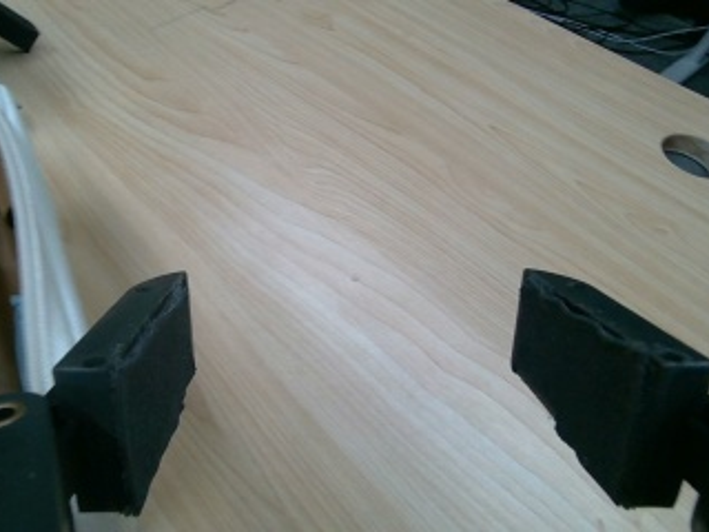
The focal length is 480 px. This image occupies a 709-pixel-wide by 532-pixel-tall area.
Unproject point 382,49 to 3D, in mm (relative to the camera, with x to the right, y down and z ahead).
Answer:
(23, -189, 425)

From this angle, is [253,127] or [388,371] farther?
[253,127]

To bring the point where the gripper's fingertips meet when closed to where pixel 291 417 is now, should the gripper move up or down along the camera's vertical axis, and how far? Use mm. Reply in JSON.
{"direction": "down", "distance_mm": 67}

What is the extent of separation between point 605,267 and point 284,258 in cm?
20.2

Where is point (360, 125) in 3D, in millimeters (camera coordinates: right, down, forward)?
(3, -106, 363)

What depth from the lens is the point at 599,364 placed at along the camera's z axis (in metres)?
0.079

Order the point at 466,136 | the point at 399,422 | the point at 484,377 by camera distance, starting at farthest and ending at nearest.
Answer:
the point at 466,136, the point at 484,377, the point at 399,422

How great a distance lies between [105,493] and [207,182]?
26.7 cm

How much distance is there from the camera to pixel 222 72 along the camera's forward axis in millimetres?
380

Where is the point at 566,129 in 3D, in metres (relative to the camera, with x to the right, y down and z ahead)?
(0.165, -0.107, 0.392)

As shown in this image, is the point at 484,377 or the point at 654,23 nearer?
the point at 484,377

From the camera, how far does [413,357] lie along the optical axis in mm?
261

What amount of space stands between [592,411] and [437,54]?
409 millimetres

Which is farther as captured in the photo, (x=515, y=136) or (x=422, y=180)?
(x=515, y=136)

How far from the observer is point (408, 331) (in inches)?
10.58

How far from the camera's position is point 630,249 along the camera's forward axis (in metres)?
0.328

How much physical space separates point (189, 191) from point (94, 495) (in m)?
0.260

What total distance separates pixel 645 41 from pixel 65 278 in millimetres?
2031

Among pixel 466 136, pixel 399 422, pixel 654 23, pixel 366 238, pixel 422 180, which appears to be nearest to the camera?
pixel 399 422

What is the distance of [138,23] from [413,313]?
1.156 feet

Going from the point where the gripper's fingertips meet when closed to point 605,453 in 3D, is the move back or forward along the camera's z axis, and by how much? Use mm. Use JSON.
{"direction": "back", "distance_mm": 35}

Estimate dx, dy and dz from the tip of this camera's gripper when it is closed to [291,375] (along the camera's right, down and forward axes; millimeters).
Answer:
(-31, 49, 131)

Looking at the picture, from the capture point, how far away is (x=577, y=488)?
0.770ft

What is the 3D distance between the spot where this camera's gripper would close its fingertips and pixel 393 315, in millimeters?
164

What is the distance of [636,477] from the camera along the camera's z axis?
0.244 feet

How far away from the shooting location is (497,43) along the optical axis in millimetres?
453

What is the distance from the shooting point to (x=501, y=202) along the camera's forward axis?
33.6 cm
